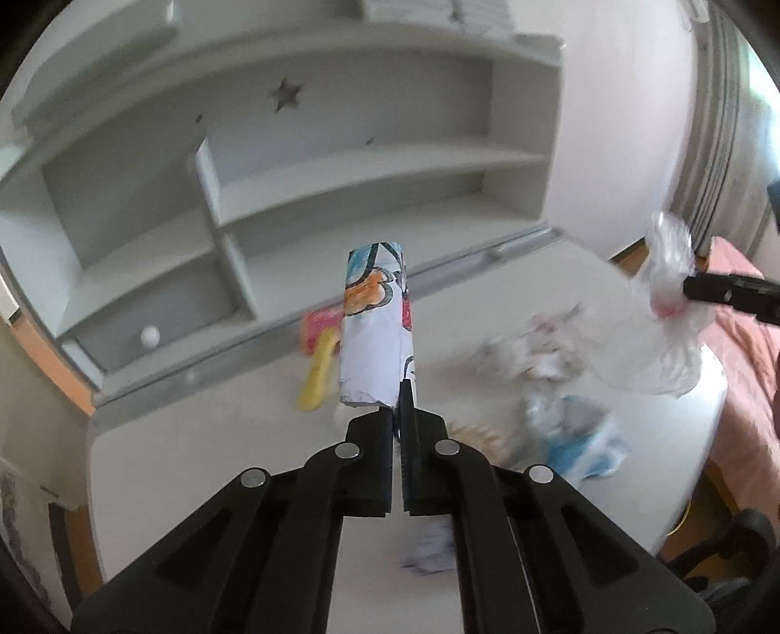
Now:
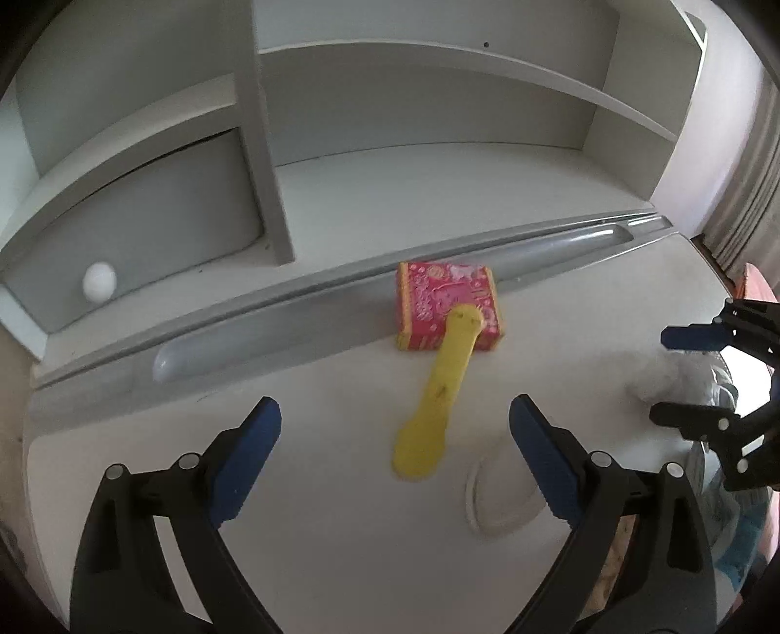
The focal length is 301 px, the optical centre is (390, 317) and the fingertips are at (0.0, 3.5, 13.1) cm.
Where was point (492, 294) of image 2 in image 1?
[344, 319]
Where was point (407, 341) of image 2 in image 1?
[305, 350]
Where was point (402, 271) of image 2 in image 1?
[305, 316]
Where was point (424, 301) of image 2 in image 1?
[313, 329]
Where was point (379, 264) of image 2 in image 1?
[302, 314]
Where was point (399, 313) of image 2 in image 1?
[301, 337]
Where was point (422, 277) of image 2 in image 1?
[315, 317]
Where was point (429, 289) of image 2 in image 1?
[317, 323]
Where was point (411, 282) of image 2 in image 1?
[308, 321]
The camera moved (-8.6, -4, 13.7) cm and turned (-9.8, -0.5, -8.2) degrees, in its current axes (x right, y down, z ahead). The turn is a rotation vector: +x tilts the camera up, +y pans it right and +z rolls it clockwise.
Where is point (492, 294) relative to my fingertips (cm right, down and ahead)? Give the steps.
Same point in image 1: (344, 319)
Lens distortion: small
Without the rotation = (344, 319) rotated by (9.8, 0.5, 8.2) degrees = (350, 261)
Shift in x = 350 − 492 = -142 px
Pixels from centre = 350 − 390 = -40 px
Depth = (focal length × move right − pixels from centre × move ahead) ÷ shift = (301 × (-8.6) − (-40) × 13.7) ÷ (-142) = (-2588.6 − (-548)) ÷ (-142) = -2040.6 ÷ (-142) = 14.4 cm
Right of the camera ≈ 5.1 cm
Down from the camera ≈ -1.2 cm
From the fingertips = (right, down, depth) − fingertips = (5.1, -1.2, 14.4) − (0.0, 3.5, 13.1) = (5.1, -4.7, 1.3) cm
Would the fingertips close on that exact spot? no
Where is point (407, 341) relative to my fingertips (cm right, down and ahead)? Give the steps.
Same point in image 1: (305, 350)
Lens distortion: too large to triangulate
Depth ≈ 14.2 cm
Right of the camera = (x − centre x) × depth ÷ focal length = (407 − 390) × 14.2 ÷ 301 = 0.8 cm
Down from the camera = (y − centre y) × depth ÷ focal length = (341 − 317) × 14.2 ÷ 301 = 1.1 cm
From the fingertips = (right, down, depth) − fingertips = (0.8, 1.1, 14.2) − (0.0, 3.5, 13.1) = (0.8, -2.4, 1.1) cm
Would the fingertips close on that exact spot? no
